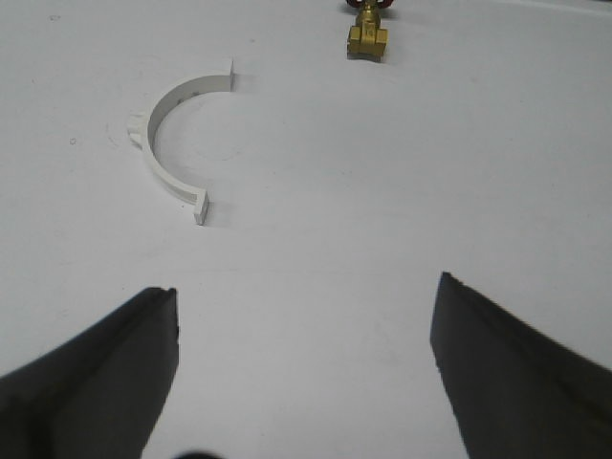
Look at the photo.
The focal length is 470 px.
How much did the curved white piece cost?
Can't tell from the photo.

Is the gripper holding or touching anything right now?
No, nothing can be seen between its dark fingers.

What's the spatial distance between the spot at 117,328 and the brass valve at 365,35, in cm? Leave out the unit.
40.4

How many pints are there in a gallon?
There are eight pints in a gallon.

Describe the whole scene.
A mostly bare, pale surface is seen from above, with a thin white C-shaped piece on the left and a brass-coloured fitting with a bit of red partly cut off at the top edge. Two blurry dark gripper fingers reach in from the lower corners, and a small dark shape shows at the bottom edge.

